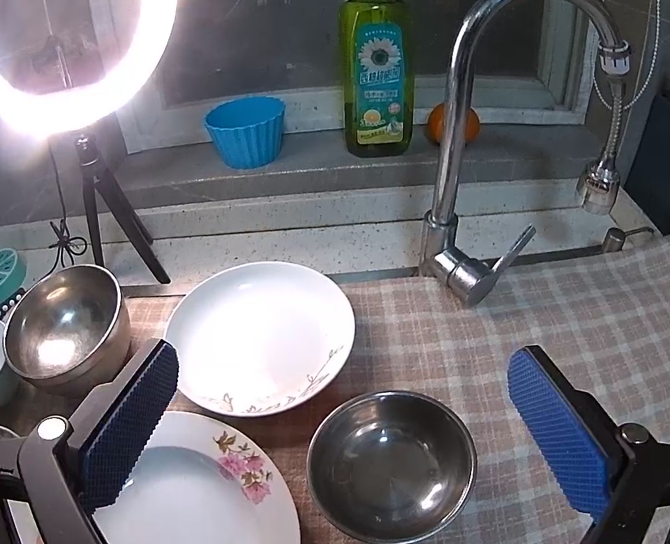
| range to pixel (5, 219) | 0.525 m |
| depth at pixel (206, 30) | 0.481 m |
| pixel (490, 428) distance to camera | 0.302 m |
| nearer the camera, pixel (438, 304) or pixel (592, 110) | pixel (438, 304) |
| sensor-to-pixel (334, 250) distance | 0.519 m |
